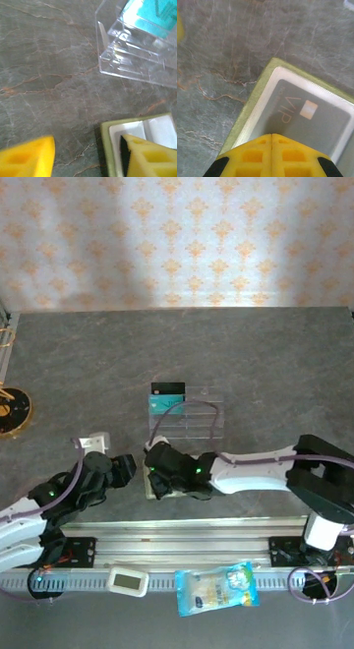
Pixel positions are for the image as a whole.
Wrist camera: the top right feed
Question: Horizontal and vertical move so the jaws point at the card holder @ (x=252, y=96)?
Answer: Left by 15 millimetres; up by 20 millimetres

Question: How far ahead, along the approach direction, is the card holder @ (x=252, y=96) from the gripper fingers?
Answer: About 24 millimetres

